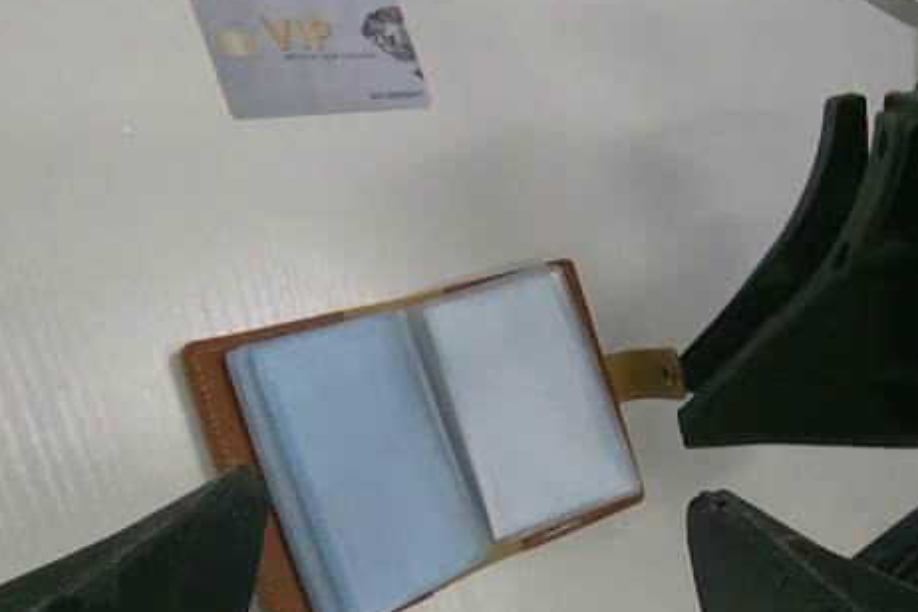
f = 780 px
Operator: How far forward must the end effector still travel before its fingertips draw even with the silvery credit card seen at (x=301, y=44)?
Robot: Still 20.3 centimeters.
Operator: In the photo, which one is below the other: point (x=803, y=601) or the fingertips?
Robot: In the photo, point (x=803, y=601) is below the fingertips.
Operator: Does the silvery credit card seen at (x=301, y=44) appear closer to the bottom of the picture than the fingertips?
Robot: No.
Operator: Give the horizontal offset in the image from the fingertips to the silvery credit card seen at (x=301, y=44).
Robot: 6.9 centimeters to the left to line up with the silvery credit card seen at (x=301, y=44).
